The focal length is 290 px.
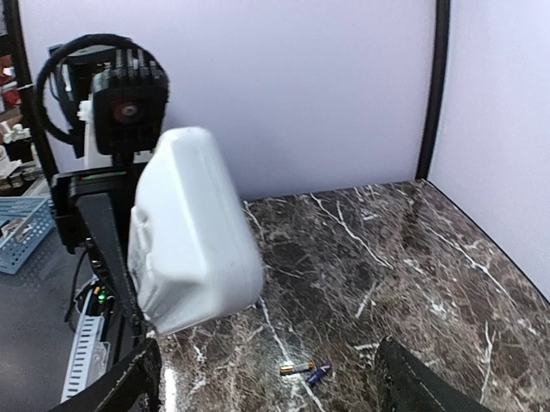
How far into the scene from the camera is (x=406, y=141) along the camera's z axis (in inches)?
29.75

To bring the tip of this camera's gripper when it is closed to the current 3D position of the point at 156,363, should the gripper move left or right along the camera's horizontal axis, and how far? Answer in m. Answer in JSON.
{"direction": "left", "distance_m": 0.040}

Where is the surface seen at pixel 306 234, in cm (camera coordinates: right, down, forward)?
(7.9, 5.6, 58.5)

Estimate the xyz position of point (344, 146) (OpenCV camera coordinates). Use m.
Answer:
(0.198, -0.155, 0.728)

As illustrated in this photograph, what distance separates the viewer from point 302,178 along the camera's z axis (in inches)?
29.64

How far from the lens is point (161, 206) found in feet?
0.253

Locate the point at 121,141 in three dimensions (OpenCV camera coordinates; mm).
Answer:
(-73, -33, 134)

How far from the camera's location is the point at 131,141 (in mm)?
135

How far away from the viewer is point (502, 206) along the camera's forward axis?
51.4cm

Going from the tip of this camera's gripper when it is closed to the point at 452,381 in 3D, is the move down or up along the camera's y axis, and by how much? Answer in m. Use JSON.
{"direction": "down", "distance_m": 0.187}

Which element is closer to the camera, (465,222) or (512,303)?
(512,303)

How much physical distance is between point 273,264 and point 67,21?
668 mm

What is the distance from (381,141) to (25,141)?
1.290m

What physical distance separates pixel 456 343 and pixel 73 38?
908 mm

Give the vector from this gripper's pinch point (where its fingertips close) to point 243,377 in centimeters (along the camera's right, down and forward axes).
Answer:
(-3.1, 17.2, 24.8)

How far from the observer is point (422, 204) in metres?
0.653

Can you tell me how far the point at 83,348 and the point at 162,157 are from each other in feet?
1.466

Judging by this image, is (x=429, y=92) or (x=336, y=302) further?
(x=429, y=92)

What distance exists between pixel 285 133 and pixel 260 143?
6.4 cm

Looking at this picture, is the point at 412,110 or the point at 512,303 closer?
the point at 512,303

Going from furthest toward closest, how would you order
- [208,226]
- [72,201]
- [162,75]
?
[72,201]
[162,75]
[208,226]

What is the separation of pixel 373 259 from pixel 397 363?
468 mm

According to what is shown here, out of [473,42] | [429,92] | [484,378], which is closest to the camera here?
[484,378]

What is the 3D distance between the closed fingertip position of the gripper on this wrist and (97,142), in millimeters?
128

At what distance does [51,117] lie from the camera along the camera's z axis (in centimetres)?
54.2

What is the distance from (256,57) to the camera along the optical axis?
577 millimetres

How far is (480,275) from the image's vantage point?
445mm
